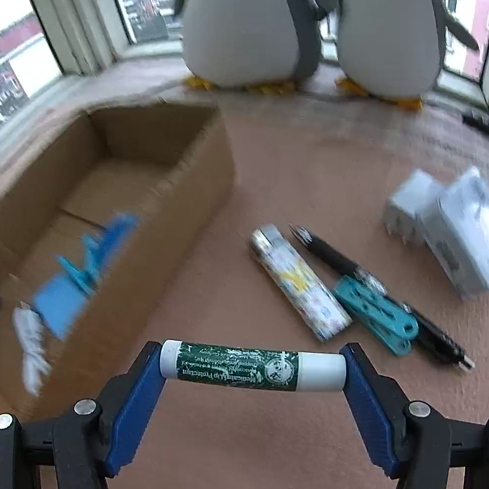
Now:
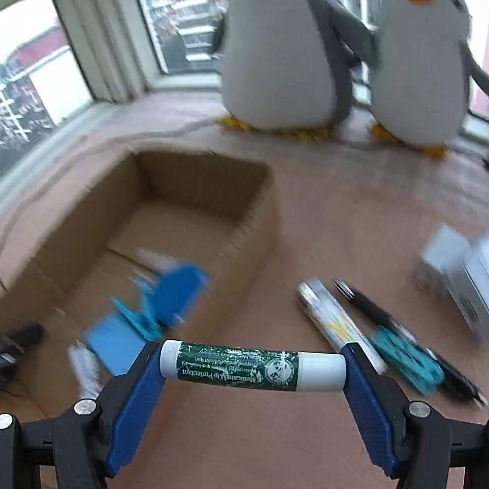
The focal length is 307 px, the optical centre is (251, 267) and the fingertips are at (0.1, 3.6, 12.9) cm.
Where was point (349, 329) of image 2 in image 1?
[307, 279]
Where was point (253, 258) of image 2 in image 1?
[197, 202]
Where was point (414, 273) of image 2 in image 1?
[384, 219]
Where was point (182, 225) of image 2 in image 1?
[133, 180]
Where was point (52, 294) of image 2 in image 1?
[4, 258]
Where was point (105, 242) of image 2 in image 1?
[60, 204]
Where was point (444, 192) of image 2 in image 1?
[418, 143]
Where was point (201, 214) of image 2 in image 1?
[153, 168]
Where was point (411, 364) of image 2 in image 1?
[381, 317]
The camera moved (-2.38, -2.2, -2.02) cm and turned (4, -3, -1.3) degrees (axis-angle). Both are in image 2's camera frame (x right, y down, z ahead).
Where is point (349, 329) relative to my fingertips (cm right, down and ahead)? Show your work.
Same point in image 1: (307, 279)
Lens distortion: too large to triangulate
Estimated depth ~ 19.5 cm
Right of the camera ~ 6.5 cm
Down from the camera ~ 4.1 cm
From the fingertips = (right, down, depth) - fingertips = (6.5, 4.1, 19.5) - (0.1, 3.6, 12.9) = (6.4, 0.5, 6.6) cm
Is that point where the fingertips would close? no
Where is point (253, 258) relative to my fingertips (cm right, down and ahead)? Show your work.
Same point in image 1: (197, 202)
Lens distortion: small
With the camera's turn undone = (197, 202) rotated by (-4, 3, 1.3) degrees = (215, 224)
Parallax in x = 215 - 253 = -38 px
Pixels from centre = 215 - 251 = -36 px
Depth = (focal length * move right - pixels from centre * move ahead) / parallax = (307 * (-2.38) - (-36) * (-2.02)) / (-38) = (-730.66 - 72.72) / (-38) = -803.38 / (-38) = 21.1 cm
Right of the camera = (x - centre x) * depth / focal length = (253 - 251) * 21.1 / 307 = 0.1 cm
Down from the camera = (y - centre y) * depth / focal length = (258 - 267) * 21.1 / 307 = -0.6 cm
From the fingertips = (right, down, depth) - fingertips = (0.1, -0.6, 21.1) - (0.1, 3.6, 12.9) = (0.0, -4.2, 8.2) cm
Is that point where the fingertips would close? no
